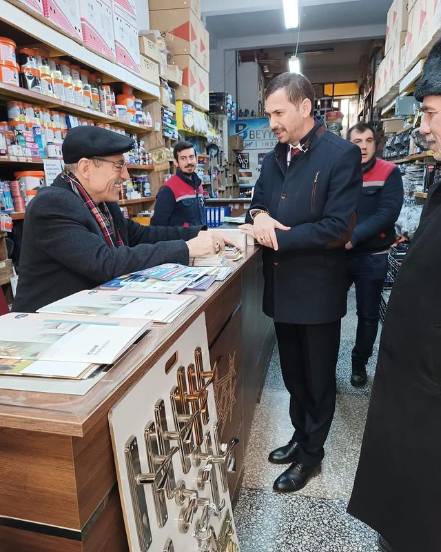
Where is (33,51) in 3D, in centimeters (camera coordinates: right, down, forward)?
(-119, -142, 259)

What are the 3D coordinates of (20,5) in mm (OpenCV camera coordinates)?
(-1141, -1541, 2332)

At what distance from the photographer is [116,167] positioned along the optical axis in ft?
5.34

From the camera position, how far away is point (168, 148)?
16.7 feet

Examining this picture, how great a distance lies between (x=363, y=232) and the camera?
2.75 metres

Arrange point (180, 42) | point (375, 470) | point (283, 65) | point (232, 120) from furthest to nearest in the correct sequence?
point (283, 65) → point (232, 120) → point (180, 42) → point (375, 470)

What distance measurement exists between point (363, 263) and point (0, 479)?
261cm

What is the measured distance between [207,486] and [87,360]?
0.73 meters

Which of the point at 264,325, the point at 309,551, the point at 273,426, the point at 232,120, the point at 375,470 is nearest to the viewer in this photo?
the point at 375,470

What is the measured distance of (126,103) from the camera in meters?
4.07

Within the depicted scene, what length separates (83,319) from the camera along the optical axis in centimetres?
100

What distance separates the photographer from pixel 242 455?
2117mm

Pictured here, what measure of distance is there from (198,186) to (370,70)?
7.14 m

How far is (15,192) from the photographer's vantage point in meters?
2.52

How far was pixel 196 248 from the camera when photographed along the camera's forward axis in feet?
5.73

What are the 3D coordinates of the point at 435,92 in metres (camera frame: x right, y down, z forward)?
(0.57, -0.48, 1.08)

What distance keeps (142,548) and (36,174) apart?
2.41m

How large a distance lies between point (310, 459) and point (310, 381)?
41 centimetres

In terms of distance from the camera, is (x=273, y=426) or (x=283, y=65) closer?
(x=273, y=426)

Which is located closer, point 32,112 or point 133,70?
point 32,112

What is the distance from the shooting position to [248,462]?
2.24 meters

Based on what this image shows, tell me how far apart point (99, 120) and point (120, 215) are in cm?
210

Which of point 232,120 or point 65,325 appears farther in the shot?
point 232,120
